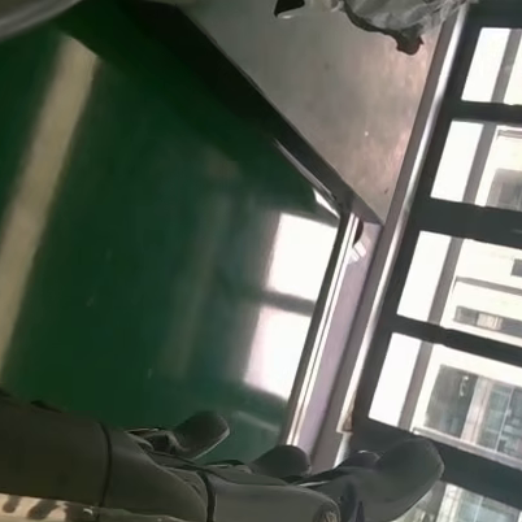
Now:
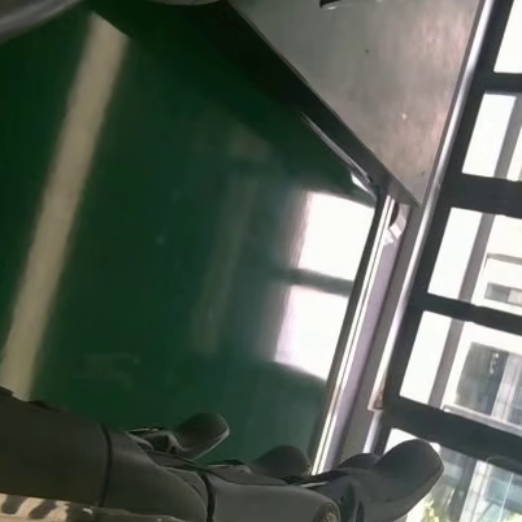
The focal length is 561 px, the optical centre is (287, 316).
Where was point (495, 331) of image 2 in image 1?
[464, 354]
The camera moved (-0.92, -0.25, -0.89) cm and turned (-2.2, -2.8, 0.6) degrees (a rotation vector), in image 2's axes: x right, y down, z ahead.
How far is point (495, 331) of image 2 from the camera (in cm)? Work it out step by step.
Match in image 1: (464, 354)
Lens distortion: small
With the camera's turn undone = (464, 354) rotated by (2.2, 2.8, -0.6) degrees = (495, 331)
Shift in x = 495 − 495 = 0 px, too small to triangulate
Depth by eye ≈ 226.2 cm
